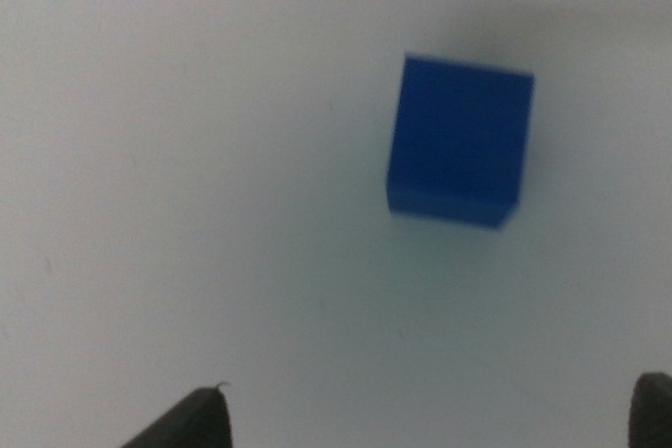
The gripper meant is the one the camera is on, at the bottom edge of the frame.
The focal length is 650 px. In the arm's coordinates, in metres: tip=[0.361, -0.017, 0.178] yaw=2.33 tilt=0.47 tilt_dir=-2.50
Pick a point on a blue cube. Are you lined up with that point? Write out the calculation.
Blue cube: at (459, 139)
Where the gripper would land: (399, 372)
Gap right in the image ≈ 0.022 m
Gap up in the image ≈ 0.086 m
Image right, in the arm's axes = (cos(yaw), sin(yaw)) = (cos(2.33), sin(2.33)) = (-0.688, 0.725)
Image up, in the arm's axes = (-sin(yaw), cos(yaw)) = (-0.725, -0.688)
Move = gap right × image right + gap up × image up = 0.022 × (-0.688, 0.725) + 0.086 × (-0.725, -0.688) = (-0.077, -0.043) m
Goal = tip + move = (0.361, -0.017) + (-0.077, -0.043) = (0.284, -0.060) m
Length of the move = √((-0.077)² + (-0.043)²) = 0.088 m
Lined up (within 0.02 m)? 0.088 ≥ 0.02, so no
